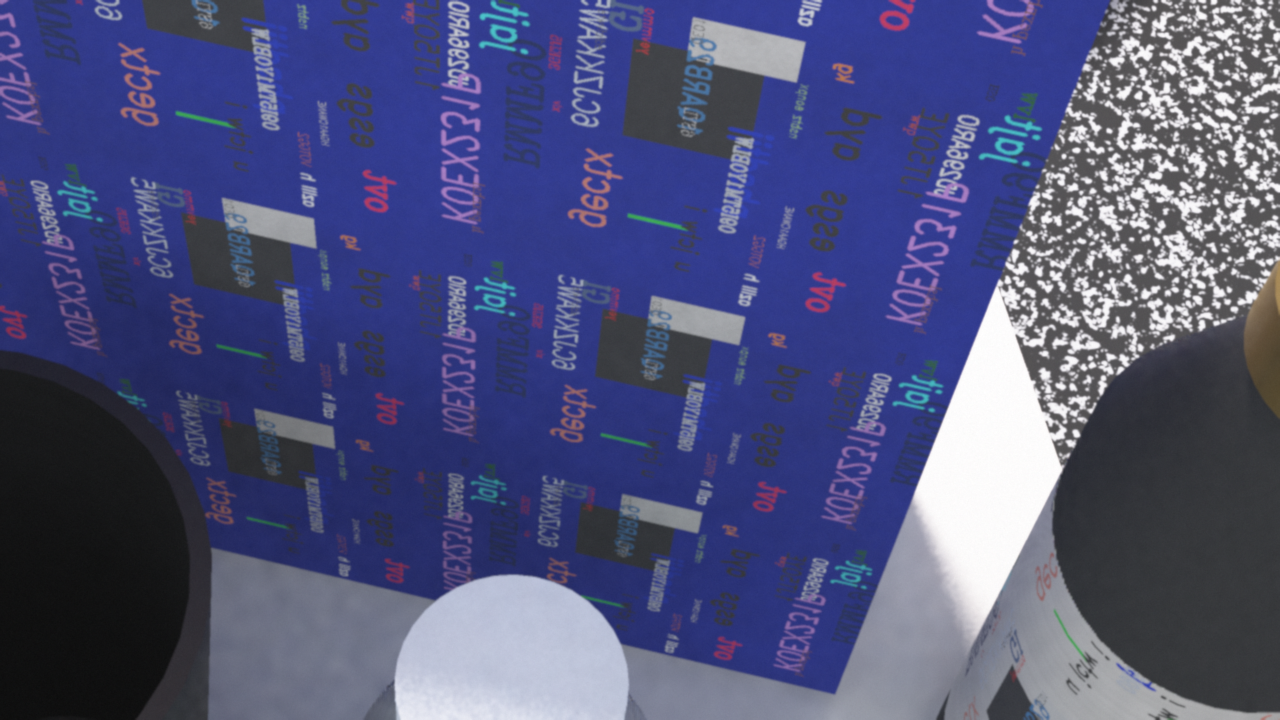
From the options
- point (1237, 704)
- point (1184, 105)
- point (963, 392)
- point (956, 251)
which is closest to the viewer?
point (956, 251)

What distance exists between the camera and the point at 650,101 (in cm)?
28.8

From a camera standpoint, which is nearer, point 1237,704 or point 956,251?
point 956,251

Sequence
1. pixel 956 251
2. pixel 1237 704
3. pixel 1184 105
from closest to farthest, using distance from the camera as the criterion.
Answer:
pixel 956 251
pixel 1237 704
pixel 1184 105

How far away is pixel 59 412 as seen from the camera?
33.5 cm

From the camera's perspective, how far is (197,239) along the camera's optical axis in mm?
342

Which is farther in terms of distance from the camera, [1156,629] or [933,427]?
[933,427]

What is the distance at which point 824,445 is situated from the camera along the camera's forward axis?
0.35m

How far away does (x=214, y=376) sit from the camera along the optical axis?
37.9 cm

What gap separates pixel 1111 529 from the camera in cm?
32.0

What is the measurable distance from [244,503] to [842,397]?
13.1cm

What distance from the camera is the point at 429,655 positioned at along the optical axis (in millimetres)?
295

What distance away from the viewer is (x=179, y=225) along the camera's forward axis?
34.0cm

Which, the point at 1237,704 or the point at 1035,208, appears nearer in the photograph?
the point at 1237,704

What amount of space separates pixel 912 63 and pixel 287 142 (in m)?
0.09

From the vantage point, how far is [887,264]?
1.009 ft

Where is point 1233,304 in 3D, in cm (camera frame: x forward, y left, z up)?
(48.8, -12.7, 1.2)

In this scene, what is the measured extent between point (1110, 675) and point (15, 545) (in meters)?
0.17

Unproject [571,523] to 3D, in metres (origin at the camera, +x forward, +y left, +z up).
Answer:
(0.396, 0.012, -0.028)

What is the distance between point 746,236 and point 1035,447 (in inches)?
6.80

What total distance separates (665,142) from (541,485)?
4.16 inches

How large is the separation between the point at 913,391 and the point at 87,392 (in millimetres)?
119

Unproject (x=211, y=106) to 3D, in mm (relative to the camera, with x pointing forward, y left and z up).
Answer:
(311, 58, 34)
